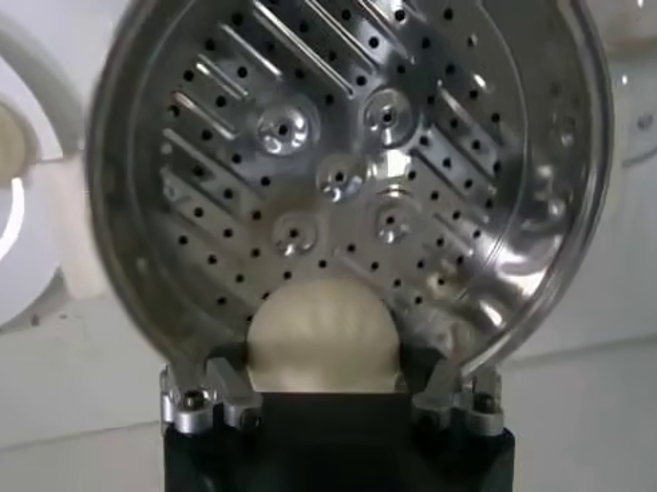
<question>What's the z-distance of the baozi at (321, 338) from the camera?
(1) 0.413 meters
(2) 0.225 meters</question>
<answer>(2)</answer>
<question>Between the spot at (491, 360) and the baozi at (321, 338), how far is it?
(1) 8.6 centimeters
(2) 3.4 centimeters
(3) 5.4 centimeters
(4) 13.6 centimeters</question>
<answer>(4)</answer>
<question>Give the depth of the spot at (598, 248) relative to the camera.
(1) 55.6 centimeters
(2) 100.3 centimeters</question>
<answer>(1)</answer>
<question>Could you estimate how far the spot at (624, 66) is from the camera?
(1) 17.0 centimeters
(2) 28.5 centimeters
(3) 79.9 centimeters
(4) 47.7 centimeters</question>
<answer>(4)</answer>
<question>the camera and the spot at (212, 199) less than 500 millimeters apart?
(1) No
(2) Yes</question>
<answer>(2)</answer>
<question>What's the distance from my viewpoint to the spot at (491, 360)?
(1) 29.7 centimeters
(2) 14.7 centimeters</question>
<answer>(1)</answer>
